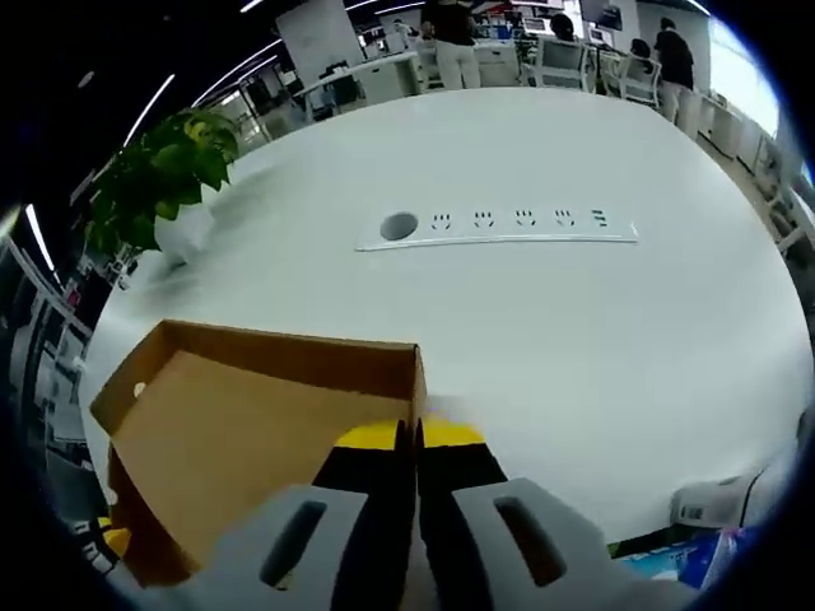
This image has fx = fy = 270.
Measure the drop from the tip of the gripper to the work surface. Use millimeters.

44

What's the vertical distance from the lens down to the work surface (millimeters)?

180

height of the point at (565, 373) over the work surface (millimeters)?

0

